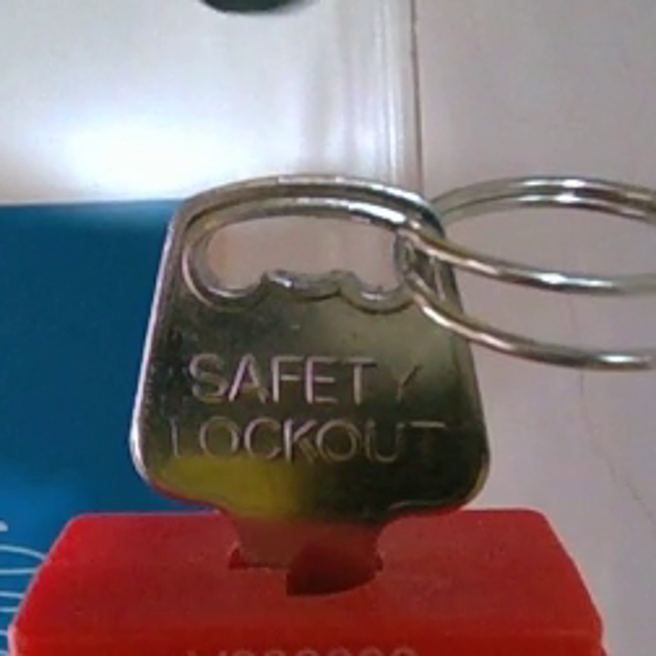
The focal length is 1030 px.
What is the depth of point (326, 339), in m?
0.071
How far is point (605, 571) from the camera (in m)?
0.349
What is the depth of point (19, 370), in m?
0.596
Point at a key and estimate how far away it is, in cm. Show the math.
Position in the image: (308, 407)
Edge pixels: (141, 383), (475, 383)
Apparent span = 475 - 141 = 334 px
True span ≈ 2.3 cm
Distance from the camera = focal length * true span / apparent span = 1030 * 2.3 / 334 = 7.1 cm
